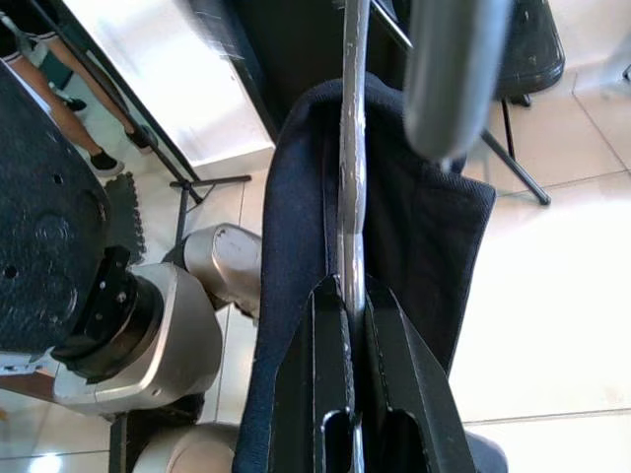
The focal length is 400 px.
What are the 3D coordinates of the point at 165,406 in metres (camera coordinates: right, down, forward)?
(-0.112, 0.131, 0.297)

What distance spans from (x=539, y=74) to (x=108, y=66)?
42.44 inches

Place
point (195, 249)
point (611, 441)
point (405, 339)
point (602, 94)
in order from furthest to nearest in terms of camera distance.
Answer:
point (602, 94)
point (611, 441)
point (195, 249)
point (405, 339)

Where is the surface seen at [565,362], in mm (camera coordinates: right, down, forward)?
(537, 279, 845)

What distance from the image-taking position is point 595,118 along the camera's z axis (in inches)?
44.34

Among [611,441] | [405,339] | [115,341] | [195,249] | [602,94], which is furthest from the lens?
[602,94]

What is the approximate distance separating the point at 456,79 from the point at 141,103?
1.291 metres

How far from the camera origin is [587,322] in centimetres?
86.9

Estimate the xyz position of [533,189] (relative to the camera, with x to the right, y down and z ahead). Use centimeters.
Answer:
(56.0, -10.8, 100.9)

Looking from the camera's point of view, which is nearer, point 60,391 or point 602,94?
point 60,391

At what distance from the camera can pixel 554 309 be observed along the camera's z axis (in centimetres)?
89.7

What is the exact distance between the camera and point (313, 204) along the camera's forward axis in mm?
133

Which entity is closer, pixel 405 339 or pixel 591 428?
pixel 405 339

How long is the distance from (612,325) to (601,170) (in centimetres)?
41.5

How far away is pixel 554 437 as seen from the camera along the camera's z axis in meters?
0.789

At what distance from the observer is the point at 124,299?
0.875ft

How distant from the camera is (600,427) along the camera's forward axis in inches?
30.67

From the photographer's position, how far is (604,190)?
99.9cm

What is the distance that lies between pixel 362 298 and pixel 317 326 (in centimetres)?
1.3

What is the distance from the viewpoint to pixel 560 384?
827 mm

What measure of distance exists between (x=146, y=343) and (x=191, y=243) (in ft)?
0.439

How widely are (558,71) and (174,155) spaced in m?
1.136
